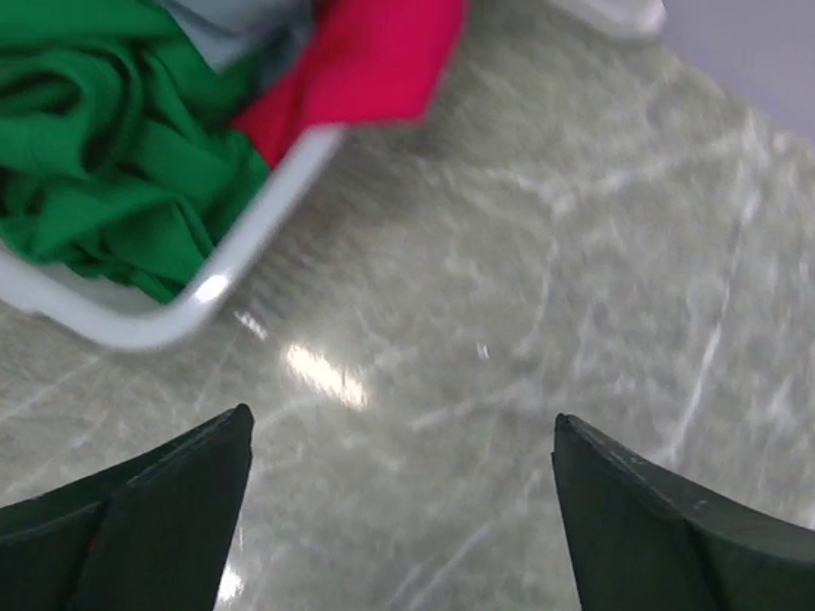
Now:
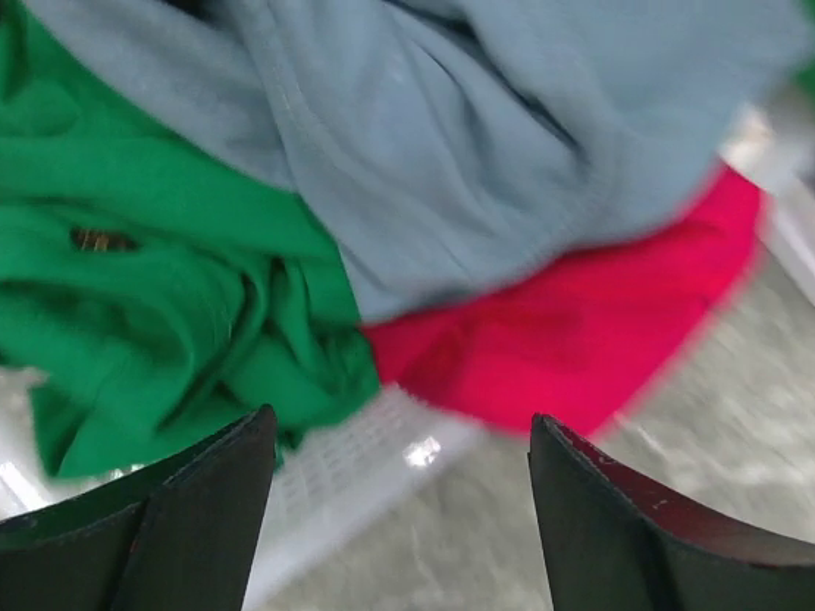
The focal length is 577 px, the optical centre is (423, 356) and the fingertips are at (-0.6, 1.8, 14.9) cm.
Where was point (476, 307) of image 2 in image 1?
[305, 56]
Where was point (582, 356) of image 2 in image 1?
[384, 48]
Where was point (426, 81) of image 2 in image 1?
out of view
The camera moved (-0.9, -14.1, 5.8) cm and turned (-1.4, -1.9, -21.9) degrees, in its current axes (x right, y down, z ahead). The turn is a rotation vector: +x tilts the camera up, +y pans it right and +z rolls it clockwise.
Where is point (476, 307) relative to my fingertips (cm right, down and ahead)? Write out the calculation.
In image 1: (305, 56)
Lens distortion: small
Without the rotation = (305, 56) rotated by (1.4, 1.9, 21.9) degrees = (447, 20)
Disparity in y = 20 - 307 = -287 px
Pixels from centre = 20 - 356 = -336 px
Depth = (focal length · move down - pixels from centre · move ahead) / disparity = (577 · (-14.1) - (-336) · 5.8) / (-287) = (-8135.7 - (-1948.8)) / (-287) = -6186.9 / (-287) = 21.6 cm
Right of the camera = (x - centre x) · depth / focal length = (476 - 423) · 21.6 / 577 = 2.0 cm
Down from the camera = (y - centre y) · depth / focal length = (307 - 356) · 21.6 / 577 = -1.8 cm
From the fingertips = (right, down, depth) - fingertips = (2.0, -1.8, 21.6) - (-0.6, 1.8, 14.9) = (2.6, -3.6, 6.7) cm
Is that point where the fingertips would close? no
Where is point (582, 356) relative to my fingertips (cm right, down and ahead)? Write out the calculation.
In image 1: (384, 48)
Lens distortion: small
Without the rotation = (384, 48) rotated by (1.4, 1.9, 21.9) degrees = (524, 41)
Disparity in y = 41 - 356 = -315 px
Pixels from centre = 41 - 356 = -315 px
Depth = (focal length · move down - pixels from centre · move ahead) / disparity = (577 · (-14.1) - (-315) · 5.8) / (-315) = (-8135.7 - (-1827)) / (-315) = -6308.7 / (-315) = 20.0 cm
Right of the camera = (x - centre x) · depth / focal length = (582 - 423) · 20.0 / 577 = 5.5 cm
Down from the camera = (y - centre y) · depth / focal length = (356 - 356) · 20.0 / 577 = 0.0 cm
From the fingertips = (right, down, depth) - fingertips = (5.5, 0.0, 20.0) - (-0.6, 1.8, 14.9) = (6.1, -1.8, 5.1) cm
Is that point where the fingertips would close? no
